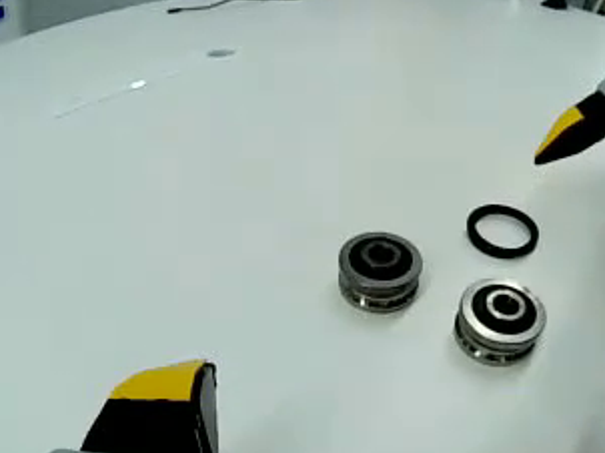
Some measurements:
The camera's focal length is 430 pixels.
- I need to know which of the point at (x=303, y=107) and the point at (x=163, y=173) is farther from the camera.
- Looking at the point at (x=303, y=107) and the point at (x=163, y=173), the one further back is the point at (x=303, y=107).
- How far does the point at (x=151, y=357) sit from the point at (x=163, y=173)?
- The 3D distance between the point at (x=163, y=173) and the point at (x=151, y=357) comes to 161 millimetres.
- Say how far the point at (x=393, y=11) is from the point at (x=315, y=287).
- The direct distance between the point at (x=393, y=11) and the point at (x=315, y=287) works out to 790 millimetres.
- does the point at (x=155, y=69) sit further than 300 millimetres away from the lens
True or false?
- true
